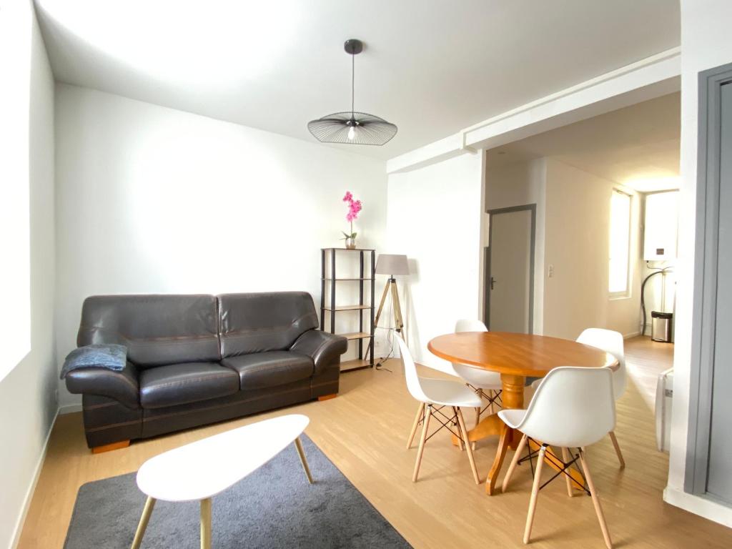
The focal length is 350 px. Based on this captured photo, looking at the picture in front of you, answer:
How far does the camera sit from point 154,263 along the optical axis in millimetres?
3242

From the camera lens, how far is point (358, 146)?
4.21m

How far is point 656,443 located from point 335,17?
3455 mm

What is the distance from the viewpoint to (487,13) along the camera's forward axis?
203 centimetres

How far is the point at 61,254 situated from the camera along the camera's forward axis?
9.41 feet

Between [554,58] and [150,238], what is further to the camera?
[150,238]

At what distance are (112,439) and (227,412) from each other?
735mm

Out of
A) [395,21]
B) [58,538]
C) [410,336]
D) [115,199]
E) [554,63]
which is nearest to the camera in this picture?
[58,538]

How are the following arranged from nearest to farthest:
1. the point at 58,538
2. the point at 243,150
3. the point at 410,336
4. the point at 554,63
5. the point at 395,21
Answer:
the point at 58,538 < the point at 395,21 < the point at 554,63 < the point at 243,150 < the point at 410,336

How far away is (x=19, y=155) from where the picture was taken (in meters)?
1.90

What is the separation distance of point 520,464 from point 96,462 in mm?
2674

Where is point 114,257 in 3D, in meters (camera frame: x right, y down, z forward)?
(-2.20, -0.15, 3.07)

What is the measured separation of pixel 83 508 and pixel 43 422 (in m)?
0.84

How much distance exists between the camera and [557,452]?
7.72 feet

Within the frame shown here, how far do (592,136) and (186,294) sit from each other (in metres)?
4.47

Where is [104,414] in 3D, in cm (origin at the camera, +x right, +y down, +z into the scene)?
(-171, 92, 230)

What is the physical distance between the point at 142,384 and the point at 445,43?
10.1 ft

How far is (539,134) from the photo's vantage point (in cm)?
372

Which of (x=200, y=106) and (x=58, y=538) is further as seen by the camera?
(x=200, y=106)

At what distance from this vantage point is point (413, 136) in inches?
155

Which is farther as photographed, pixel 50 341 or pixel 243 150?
pixel 243 150

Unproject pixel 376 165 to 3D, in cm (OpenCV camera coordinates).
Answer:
(14, -149, 481)

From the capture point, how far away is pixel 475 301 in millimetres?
3783
